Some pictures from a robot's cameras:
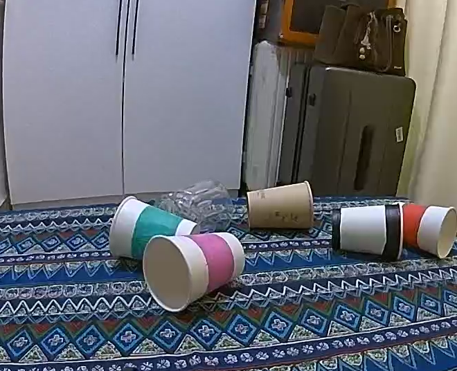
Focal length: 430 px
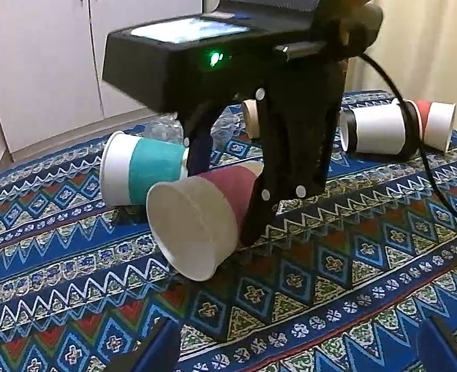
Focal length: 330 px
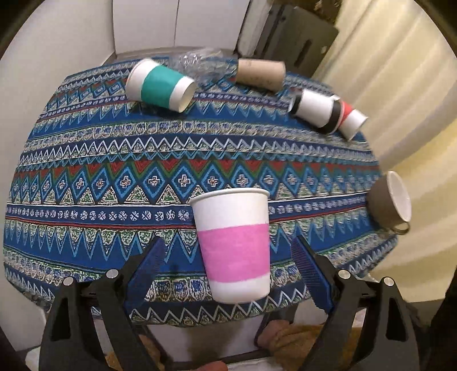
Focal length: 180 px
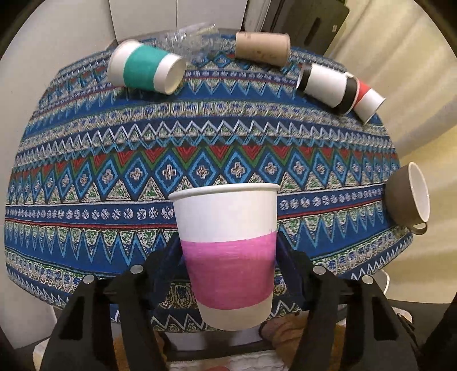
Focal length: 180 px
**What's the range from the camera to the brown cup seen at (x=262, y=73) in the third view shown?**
around 0.27 m

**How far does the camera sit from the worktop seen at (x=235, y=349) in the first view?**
around 0.36 m

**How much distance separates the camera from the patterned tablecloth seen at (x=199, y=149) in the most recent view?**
around 0.19 m

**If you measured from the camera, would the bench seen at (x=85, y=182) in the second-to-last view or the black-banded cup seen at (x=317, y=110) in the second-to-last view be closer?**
the bench

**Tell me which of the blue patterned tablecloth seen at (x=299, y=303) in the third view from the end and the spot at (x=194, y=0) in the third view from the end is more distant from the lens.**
the spot at (x=194, y=0) in the third view from the end

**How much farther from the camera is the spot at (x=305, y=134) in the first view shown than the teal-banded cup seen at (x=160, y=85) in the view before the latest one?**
1.21 m

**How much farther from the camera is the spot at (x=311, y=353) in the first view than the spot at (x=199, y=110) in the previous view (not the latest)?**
0.10 m

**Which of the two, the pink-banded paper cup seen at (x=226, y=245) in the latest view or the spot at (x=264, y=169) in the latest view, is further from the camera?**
the spot at (x=264, y=169) in the latest view

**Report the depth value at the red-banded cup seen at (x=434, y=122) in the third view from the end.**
around 0.38 m

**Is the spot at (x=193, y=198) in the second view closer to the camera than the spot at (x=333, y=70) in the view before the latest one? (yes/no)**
yes

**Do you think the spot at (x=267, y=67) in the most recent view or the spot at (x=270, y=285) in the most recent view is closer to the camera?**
the spot at (x=270, y=285) in the most recent view

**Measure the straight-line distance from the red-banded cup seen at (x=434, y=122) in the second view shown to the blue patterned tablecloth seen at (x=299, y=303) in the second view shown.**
around 0.32 m

